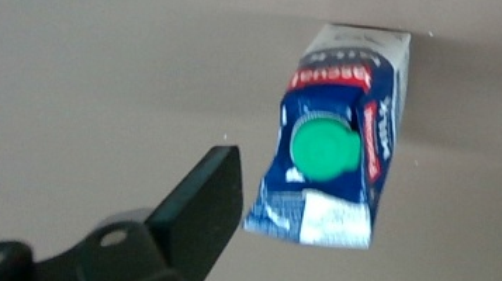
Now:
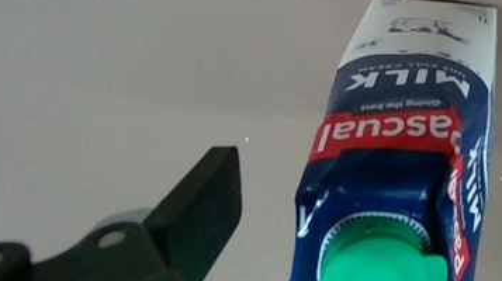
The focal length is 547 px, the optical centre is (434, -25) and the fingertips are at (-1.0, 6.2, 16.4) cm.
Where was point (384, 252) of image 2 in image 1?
[326, 131]
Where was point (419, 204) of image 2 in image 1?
[346, 109]
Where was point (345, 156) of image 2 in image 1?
[307, 88]
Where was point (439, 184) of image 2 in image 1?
[357, 100]
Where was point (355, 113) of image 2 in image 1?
[312, 69]
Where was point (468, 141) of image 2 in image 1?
[379, 93]
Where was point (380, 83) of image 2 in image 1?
[327, 59]
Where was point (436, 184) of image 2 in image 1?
[355, 100]
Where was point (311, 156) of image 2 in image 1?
[288, 89]
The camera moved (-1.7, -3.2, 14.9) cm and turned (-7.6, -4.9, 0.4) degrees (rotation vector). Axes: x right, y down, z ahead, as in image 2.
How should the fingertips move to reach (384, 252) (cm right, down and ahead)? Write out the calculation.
In image 1: (326, 131)
Lens distortion: small
Without the rotation = (326, 131) rotated by (7.6, 4.9, -0.4) degrees = (377, 54)
Parallax in y = 54 - 252 = -198 px
Pixels from centre = 54 - (-25) = 79 px
Depth = (focal length * move down - pixels from centre * move ahead) / parallax = (547 * (-3.2) - 79 * 14.9) / (-198) = (-1750.4 - 1177.1) / (-198) = -2927.5 / (-198) = 14.8 cm
Right of the camera = (x - centre x) * depth / focal length = (384 - 434) * 14.8 / 547 = -1.4 cm
Down from the camera = (y - centre y) * depth / focal length = (252 - (-25)) * 14.8 / 547 = 7.5 cm
Offset = (right, down, depth) - fingertips = (-1.4, 7.5, 14.8) - (-1.0, 6.2, 16.4) = (-0.4, 1.3, -1.6) cm
Would the fingertips close on that exact spot? maybe
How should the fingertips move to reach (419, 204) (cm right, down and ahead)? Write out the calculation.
In image 1: (346, 109)
Lens distortion: small
Without the rotation = (346, 109) rotated by (7.6, 4.9, -0.4) degrees = (396, 34)
Parallax in y = 34 - 204 = -170 px
Pixels from centre = 34 - (-25) = 59 px
Depth = (focal length * move down - pixels from centre * move ahead) / parallax = (547 * (-3.2) - 59 * 14.9) / (-170) = (-1750.4 - 879.1) / (-170) = -2629.5 / (-170) = 15.5 cm
Right of the camera = (x - centre x) * depth / focal length = (419 - 434) * 15.5 / 547 = -0.4 cm
Down from the camera = (y - centre y) * depth / focal length = (204 - (-25)) * 15.5 / 547 = 6.5 cm
Offset = (right, down, depth) - fingertips = (-0.4, 6.5, 15.5) - (-1.0, 6.2, 16.4) = (0.6, 0.3, -0.9) cm
Would the fingertips close on that exact spot? yes
